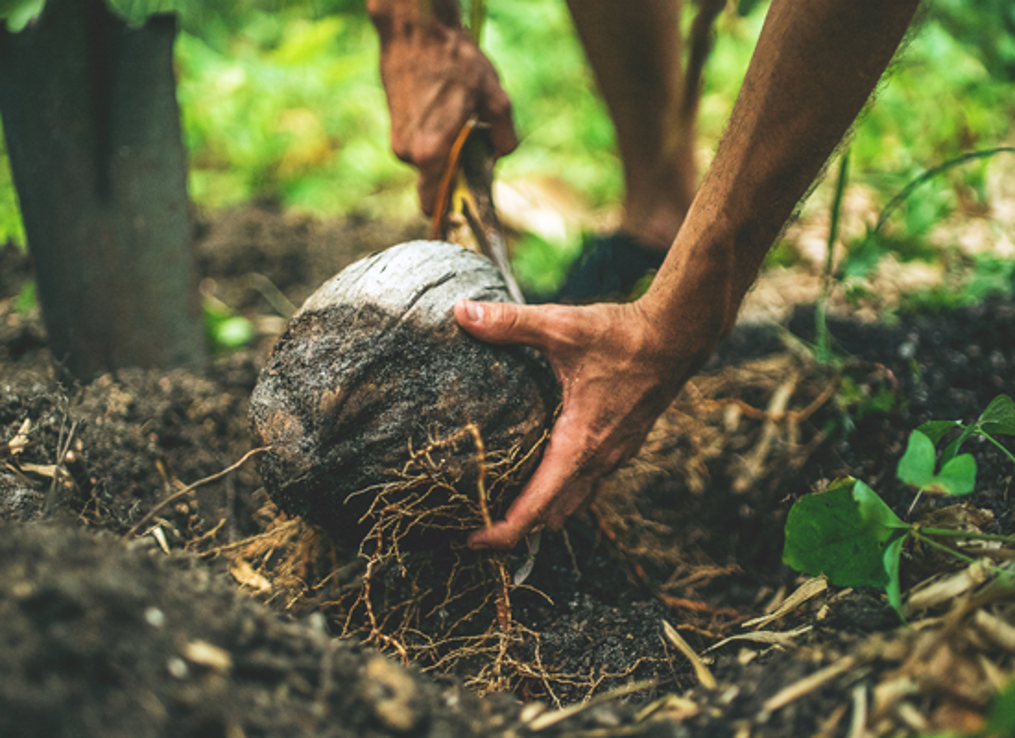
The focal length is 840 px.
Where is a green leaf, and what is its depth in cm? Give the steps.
Pixel: (842, 535)
Opposite edges: (787, 537), (908, 528)
Size in pixels = √((908 - 787)² + (537 - 528)²) = 121 px
Real size ≈ 7.1 cm
Distance from the camera = focal length × real size / size in pixels = 840 × 7.1 / 121 = 49.3 cm
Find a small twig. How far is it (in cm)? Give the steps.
Pixel: (189, 489)
Opposite edges: (124, 535), (270, 447)
Size in pixels = √((270 - 124)² + (535 - 447)²) = 170 px
Real size ≈ 10.7 cm
Distance from the camera = focal length × real size / size in pixels = 840 × 10.7 / 170 = 52.9 cm
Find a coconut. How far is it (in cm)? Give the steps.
Pixel: (399, 401)
Opposite edges: (314, 523), (495, 268)
Size in pixels = √((495 - 314)² + (523 - 268)²) = 313 px
Real size ≈ 19.7 cm
Distance from the camera = focal length × real size / size in pixels = 840 × 19.7 / 313 = 52.9 cm
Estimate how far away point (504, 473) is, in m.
0.536
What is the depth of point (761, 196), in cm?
51.8
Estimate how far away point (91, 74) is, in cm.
70.4
